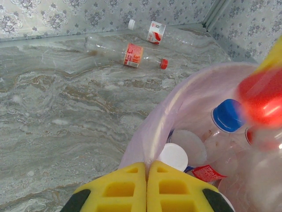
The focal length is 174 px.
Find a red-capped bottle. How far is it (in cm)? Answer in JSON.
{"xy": [132, 54], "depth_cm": 47.4}
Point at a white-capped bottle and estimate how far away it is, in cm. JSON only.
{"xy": [154, 31], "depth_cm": 56.6}
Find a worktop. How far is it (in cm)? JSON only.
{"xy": [66, 119], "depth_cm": 39.2}
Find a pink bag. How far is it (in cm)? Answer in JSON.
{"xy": [176, 95], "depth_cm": 12.2}
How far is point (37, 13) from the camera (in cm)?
45.1
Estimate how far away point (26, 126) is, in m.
0.361
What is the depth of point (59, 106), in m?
0.403
